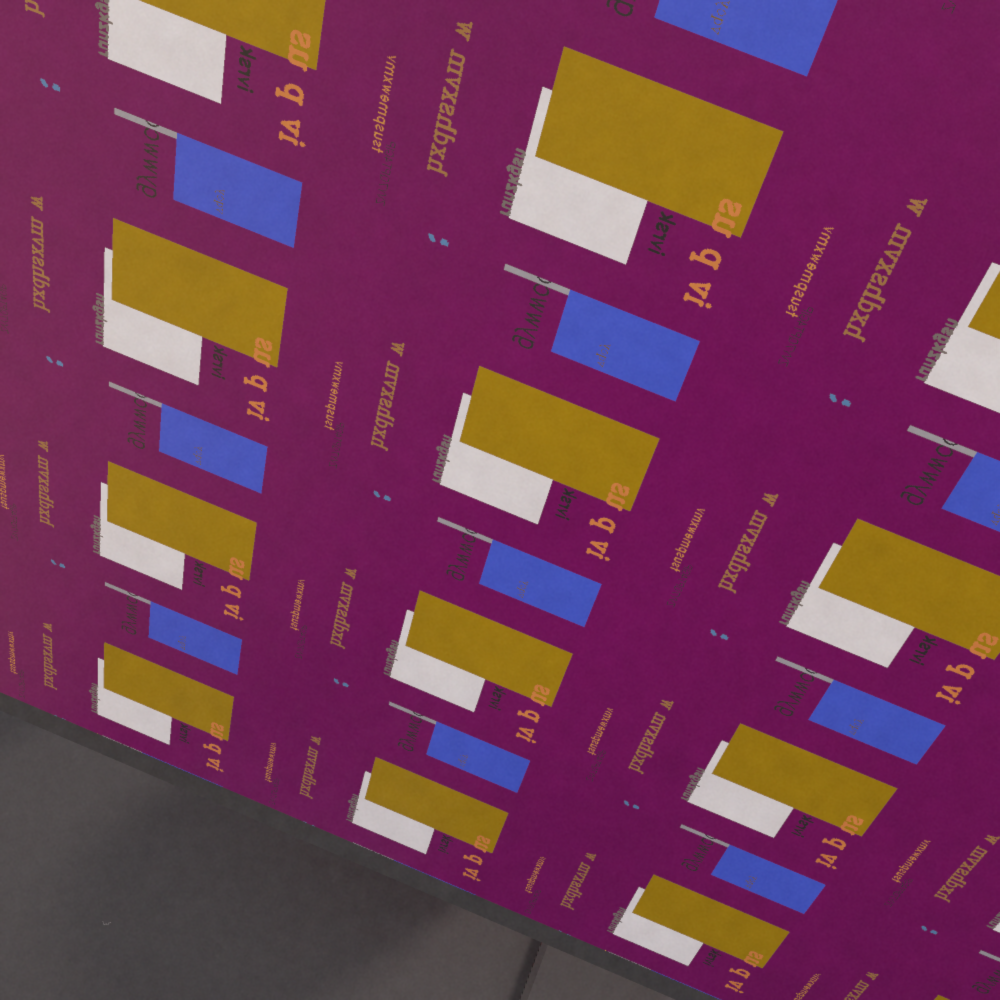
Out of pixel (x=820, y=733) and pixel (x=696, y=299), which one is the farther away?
pixel (x=820, y=733)
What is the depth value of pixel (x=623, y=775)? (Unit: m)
0.402
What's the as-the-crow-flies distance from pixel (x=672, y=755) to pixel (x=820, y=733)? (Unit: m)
0.037
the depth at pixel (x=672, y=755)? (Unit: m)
0.390
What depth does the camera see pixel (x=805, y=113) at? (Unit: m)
0.260
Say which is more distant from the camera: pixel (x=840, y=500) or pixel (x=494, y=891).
pixel (x=494, y=891)
